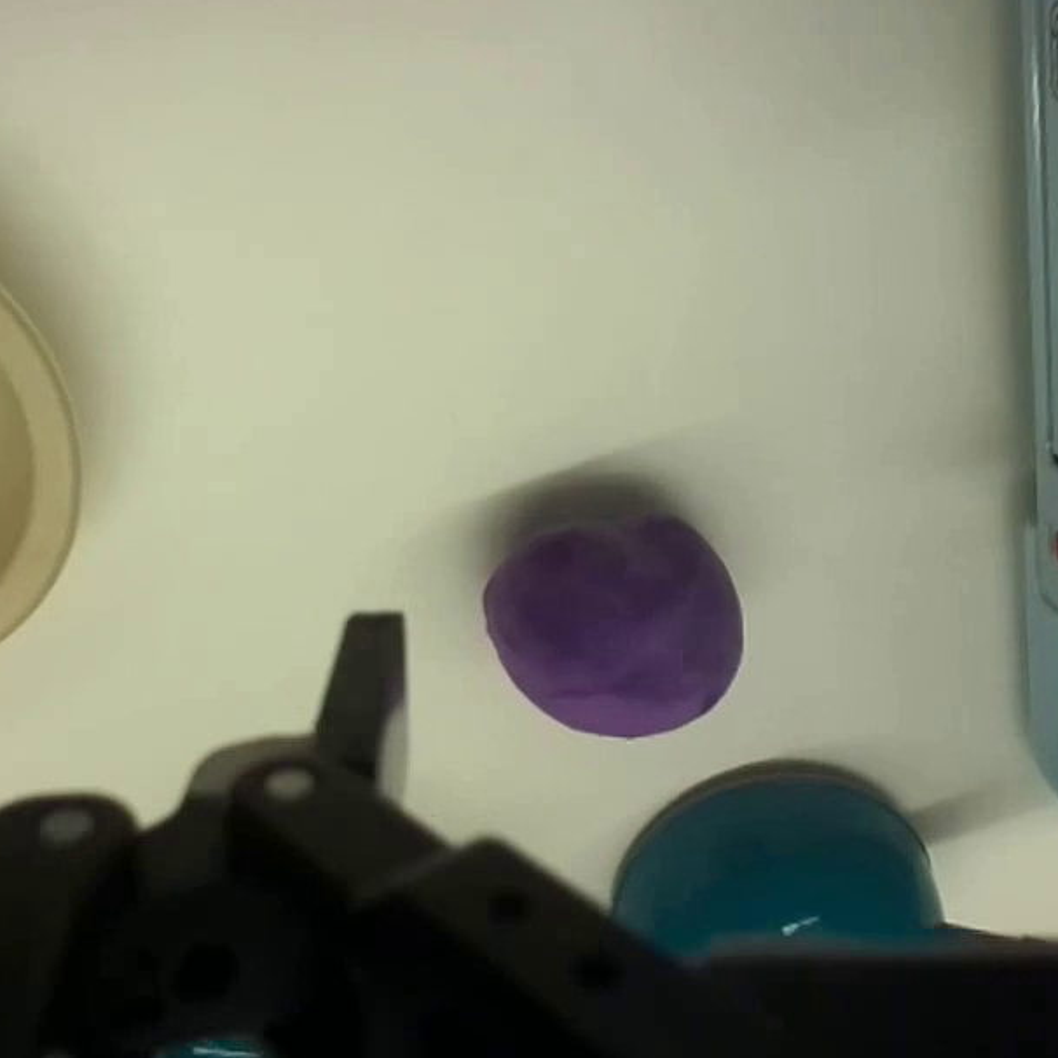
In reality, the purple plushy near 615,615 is 8 centimeters wide.
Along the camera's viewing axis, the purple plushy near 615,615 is 38 centimeters out.
